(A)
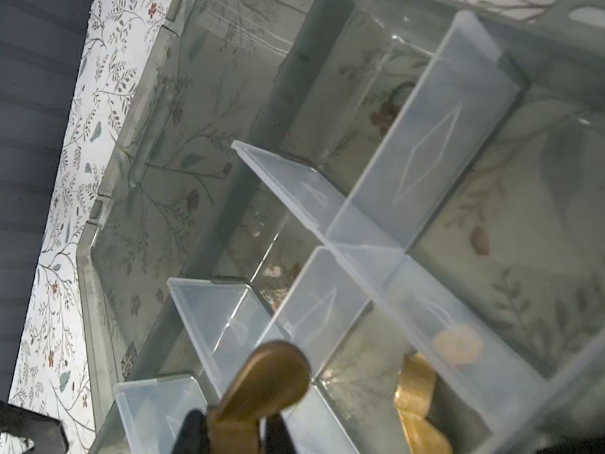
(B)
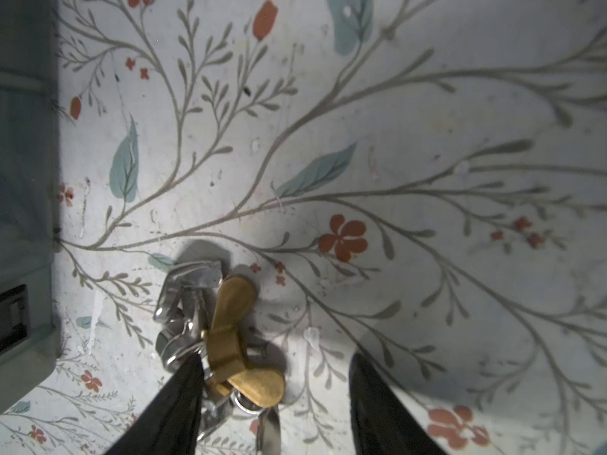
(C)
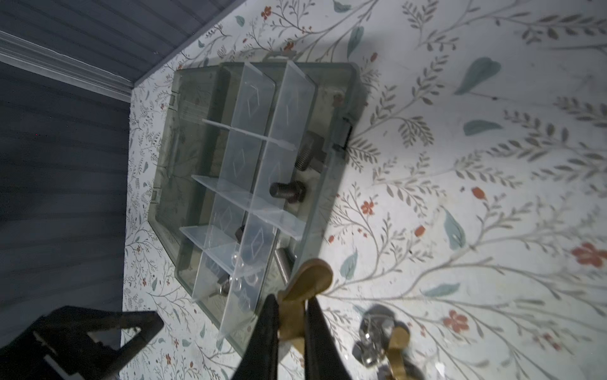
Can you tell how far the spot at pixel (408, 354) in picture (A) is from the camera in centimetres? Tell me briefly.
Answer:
Roughly 16.1 centimetres from the viewpoint.
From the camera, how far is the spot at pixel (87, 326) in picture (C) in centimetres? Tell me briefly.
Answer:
14.8 centimetres from the camera.
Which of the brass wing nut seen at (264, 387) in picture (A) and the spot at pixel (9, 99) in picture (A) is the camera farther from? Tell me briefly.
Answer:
The spot at pixel (9, 99) in picture (A), it's more distant.
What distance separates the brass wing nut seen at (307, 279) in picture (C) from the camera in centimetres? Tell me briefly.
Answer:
Around 9.6 centimetres.
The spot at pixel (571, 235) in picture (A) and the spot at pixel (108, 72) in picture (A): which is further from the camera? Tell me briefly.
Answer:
The spot at pixel (108, 72) in picture (A) is the more distant one.
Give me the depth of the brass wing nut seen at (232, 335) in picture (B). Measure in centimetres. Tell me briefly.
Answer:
Around 9.4 centimetres.
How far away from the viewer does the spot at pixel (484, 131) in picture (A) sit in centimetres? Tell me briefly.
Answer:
Approximately 15.7 centimetres.
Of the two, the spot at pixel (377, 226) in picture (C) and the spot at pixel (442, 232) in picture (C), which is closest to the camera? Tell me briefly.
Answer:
I'd say the spot at pixel (442, 232) in picture (C).
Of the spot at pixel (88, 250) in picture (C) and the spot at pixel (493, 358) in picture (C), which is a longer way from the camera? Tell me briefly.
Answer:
The spot at pixel (88, 250) in picture (C) is further.
